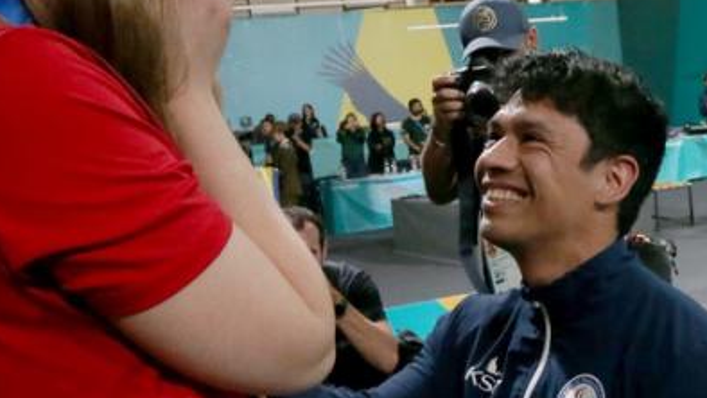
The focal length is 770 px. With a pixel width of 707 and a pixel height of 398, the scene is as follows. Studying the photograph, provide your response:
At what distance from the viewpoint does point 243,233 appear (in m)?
0.57

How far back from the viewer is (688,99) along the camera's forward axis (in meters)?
16.2

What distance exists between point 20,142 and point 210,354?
0.66 feet

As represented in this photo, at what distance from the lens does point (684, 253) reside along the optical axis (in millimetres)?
6991

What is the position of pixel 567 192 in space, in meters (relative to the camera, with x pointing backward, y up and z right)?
(-1.32, 0.01, 0.34)

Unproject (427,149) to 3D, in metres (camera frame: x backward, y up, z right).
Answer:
(-2.77, 0.18, 0.25)

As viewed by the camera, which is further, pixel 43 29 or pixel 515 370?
pixel 515 370

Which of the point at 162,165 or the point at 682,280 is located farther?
the point at 682,280

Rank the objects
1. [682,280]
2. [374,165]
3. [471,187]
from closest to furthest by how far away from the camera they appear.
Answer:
[471,187]
[682,280]
[374,165]

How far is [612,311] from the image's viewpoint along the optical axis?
124cm

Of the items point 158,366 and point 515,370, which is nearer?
point 158,366

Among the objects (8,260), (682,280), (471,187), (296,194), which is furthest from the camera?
(296,194)

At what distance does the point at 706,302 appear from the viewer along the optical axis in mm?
5432

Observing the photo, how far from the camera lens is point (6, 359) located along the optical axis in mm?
565

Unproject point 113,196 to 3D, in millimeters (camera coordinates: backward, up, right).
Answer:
(-505, 2, -162)

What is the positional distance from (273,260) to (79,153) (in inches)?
6.8

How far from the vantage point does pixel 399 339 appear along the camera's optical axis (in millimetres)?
2475

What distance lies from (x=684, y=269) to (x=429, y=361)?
548cm

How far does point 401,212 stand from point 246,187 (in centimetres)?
788

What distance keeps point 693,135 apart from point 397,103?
4.80m

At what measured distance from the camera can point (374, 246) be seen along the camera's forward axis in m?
8.83

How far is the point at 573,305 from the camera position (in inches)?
49.6

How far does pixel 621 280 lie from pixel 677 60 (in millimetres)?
16354
